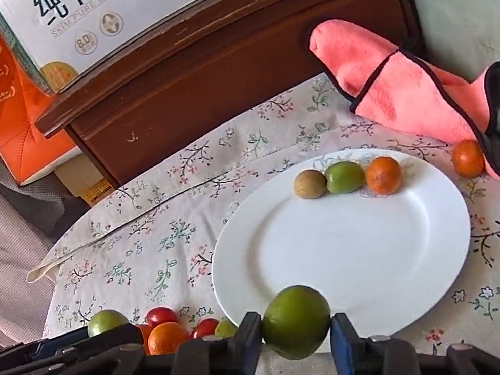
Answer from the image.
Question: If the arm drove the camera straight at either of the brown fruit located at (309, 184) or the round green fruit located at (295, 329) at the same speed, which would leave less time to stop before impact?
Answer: the round green fruit

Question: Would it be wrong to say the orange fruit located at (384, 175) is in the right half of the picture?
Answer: no

